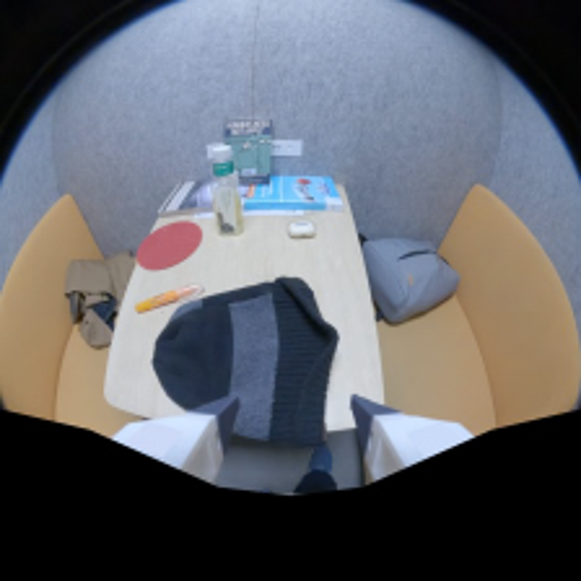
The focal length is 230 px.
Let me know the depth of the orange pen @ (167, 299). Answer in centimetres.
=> 36.0 centimetres
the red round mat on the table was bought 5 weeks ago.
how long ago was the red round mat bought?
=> 5 weeks ago
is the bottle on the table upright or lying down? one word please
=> upright
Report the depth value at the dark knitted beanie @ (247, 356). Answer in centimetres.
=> 29.0 centimetres
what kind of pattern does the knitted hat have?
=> a wide grey stripe on black
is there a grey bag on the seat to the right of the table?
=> yes, there's a grey bag on the right-hand seat.
